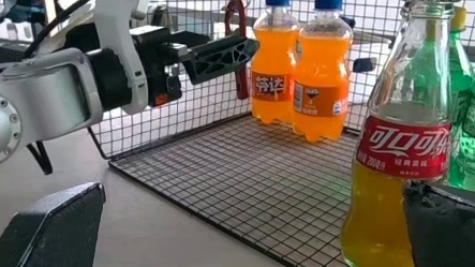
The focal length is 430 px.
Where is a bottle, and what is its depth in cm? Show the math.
Location: (321, 75)
Opposite edges: (297, 65), (347, 69)
Size in pixels = √((347 − 297)² + (69 − 65)²) = 50 px
Physical size ≈ 5.4 cm
Distance = focal length × physical size ÷ size in pixels = 430 × 5.4 ÷ 50 = 46.4 cm
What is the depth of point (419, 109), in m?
0.243
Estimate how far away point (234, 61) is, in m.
0.348
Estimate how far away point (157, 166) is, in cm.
44.0
